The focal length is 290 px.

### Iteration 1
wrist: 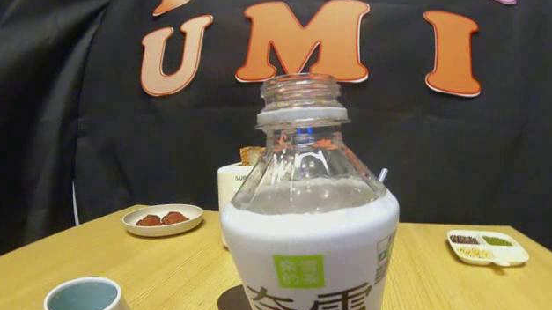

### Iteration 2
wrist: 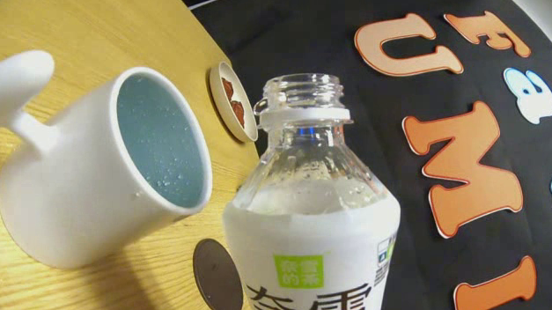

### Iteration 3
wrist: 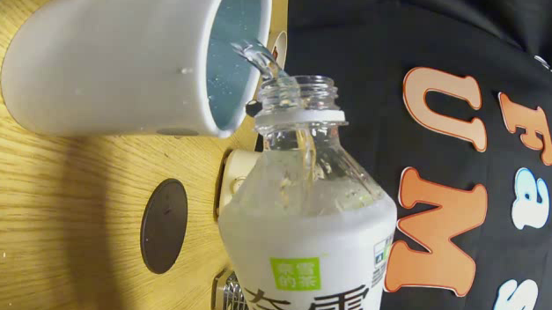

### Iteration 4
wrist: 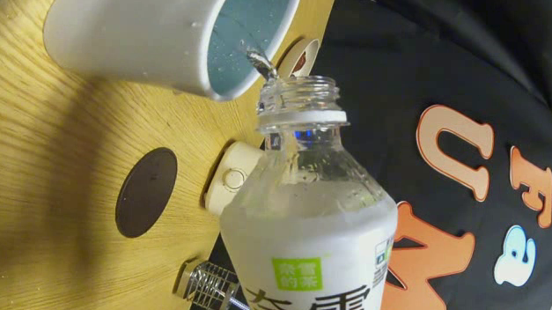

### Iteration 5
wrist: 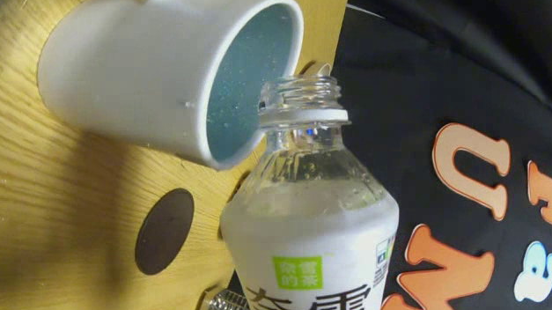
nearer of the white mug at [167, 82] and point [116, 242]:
the white mug at [167, 82]
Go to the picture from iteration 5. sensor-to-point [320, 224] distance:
7 centimeters
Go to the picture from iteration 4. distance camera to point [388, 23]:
89 centimeters
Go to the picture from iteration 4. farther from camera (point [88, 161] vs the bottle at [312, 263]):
point [88, 161]
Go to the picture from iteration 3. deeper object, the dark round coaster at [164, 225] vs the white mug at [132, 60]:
the dark round coaster
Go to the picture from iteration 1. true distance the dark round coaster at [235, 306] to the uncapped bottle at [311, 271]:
26 centimeters
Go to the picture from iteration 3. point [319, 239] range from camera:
7 centimeters
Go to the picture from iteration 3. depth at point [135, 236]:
17 centimeters
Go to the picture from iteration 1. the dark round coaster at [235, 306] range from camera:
28 centimeters
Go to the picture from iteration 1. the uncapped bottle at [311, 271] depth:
7 centimeters
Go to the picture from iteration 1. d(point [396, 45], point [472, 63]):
20 centimeters
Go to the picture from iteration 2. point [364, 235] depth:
7 centimeters
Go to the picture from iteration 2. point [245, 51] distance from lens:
87 centimeters
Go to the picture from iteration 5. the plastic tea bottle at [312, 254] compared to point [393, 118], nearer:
the plastic tea bottle at [312, 254]
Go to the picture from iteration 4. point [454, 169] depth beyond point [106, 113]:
58 centimeters
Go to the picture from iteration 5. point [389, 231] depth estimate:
8 centimeters
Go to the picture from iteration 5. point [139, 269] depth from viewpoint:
20 centimeters
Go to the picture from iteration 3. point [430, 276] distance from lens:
59 centimeters
